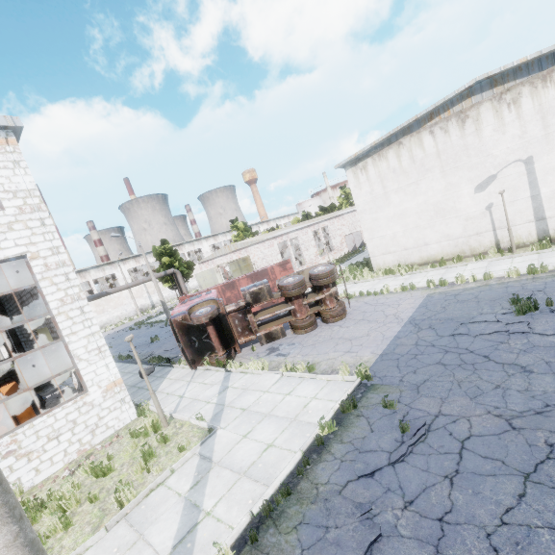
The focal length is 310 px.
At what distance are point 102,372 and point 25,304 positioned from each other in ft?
32.6

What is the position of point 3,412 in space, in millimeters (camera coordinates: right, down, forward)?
(-10050, 4960, 10985)

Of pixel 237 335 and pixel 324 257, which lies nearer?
pixel 237 335

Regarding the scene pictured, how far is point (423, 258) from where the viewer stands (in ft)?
66.2

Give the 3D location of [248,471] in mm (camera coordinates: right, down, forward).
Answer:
(-658, 4434, 6827)

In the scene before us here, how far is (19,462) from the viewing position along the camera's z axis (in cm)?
906

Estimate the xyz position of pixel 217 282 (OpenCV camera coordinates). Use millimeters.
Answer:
(-6914, 651, 35551)

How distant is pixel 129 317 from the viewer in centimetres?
5093

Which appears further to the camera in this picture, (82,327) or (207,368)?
(207,368)

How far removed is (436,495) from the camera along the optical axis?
16.1 feet

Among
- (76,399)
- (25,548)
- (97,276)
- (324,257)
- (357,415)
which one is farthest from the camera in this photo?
(97,276)

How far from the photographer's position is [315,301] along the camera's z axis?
52.7 feet

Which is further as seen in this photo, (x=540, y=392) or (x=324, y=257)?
(x=324, y=257)

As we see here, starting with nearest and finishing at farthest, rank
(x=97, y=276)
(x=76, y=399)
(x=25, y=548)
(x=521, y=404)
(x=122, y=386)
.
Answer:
(x=25, y=548) < (x=521, y=404) < (x=76, y=399) < (x=122, y=386) < (x=97, y=276)

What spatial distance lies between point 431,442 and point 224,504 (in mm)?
4354

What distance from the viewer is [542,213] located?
52.4ft

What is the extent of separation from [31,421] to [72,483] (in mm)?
2815

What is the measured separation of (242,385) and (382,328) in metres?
5.96

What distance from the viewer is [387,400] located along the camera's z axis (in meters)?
7.19

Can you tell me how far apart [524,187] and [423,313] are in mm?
9744

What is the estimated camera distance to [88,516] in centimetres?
709

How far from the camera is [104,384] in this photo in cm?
1107

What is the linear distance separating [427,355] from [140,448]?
9.26 m
